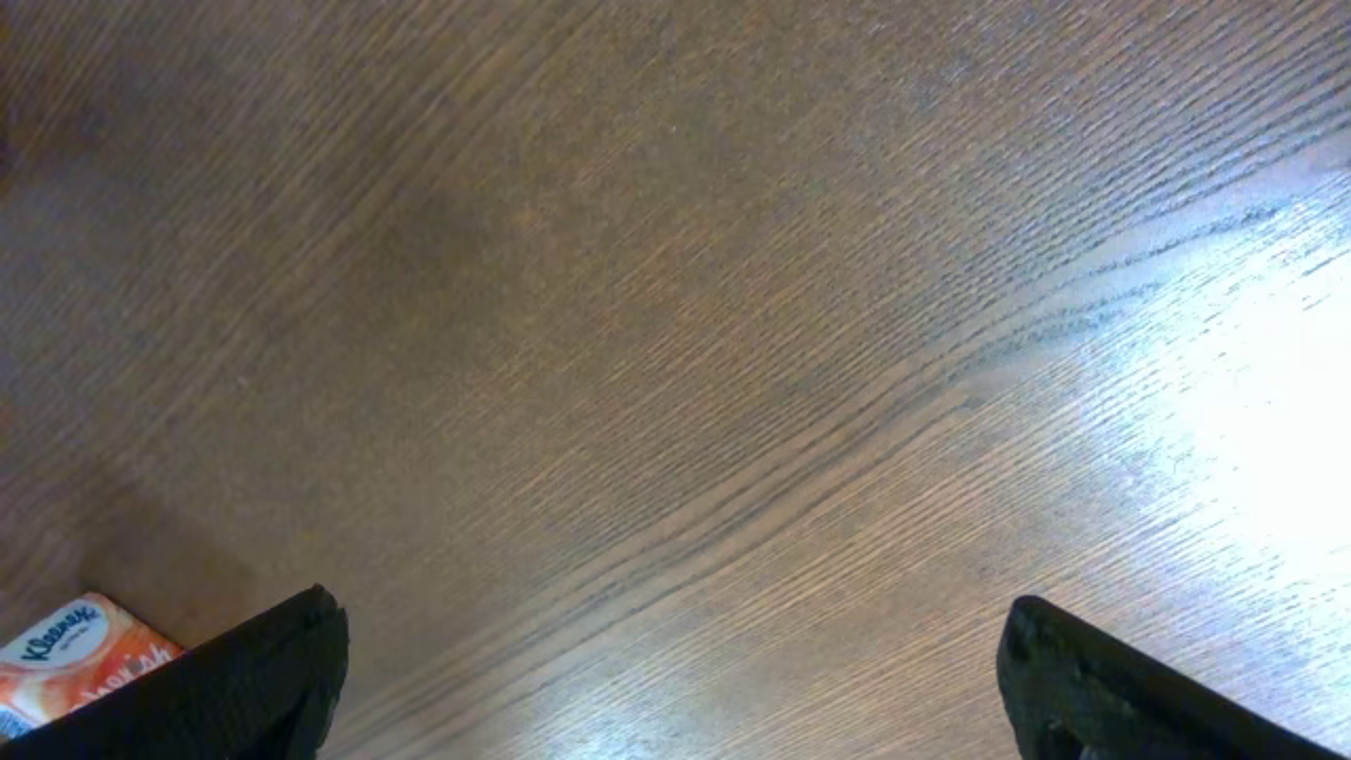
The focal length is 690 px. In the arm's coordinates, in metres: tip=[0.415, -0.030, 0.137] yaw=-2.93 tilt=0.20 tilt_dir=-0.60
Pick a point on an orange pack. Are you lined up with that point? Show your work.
Orange pack: at (91, 647)
Going straight down, the gripper lands at: (730, 362)
Offset right in the image ≈ -0.251 m
Offset up in the image ≈ -0.123 m
Image right, in the arm's axes = (cos(yaw), sin(yaw)) = (cos(-2.93), sin(-2.93)) = (-0.978, -0.210)
Image up, in the arm's axes = (-sin(yaw), cos(yaw)) = (0.210, -0.978)
Move = offset right × image right + offset up × image up = -0.251 × (-0.978, -0.210) + (-0.123) × (0.210, -0.978) = (0.220, 0.173) m
Target = tip + move = (0.415, -0.030) + (0.220, 0.173) = (0.635, 0.143) m
Distance to move = √(0.220² + 0.173²) = 0.280 m
Lined up (within 0.02 m)? 0.280 ≥ 0.02, so no
